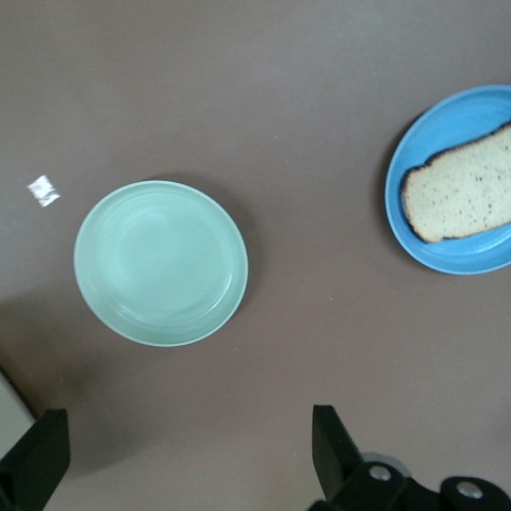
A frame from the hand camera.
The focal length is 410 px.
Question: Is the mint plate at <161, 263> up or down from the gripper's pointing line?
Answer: up

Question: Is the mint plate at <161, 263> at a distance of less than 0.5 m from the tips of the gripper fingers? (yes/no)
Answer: yes

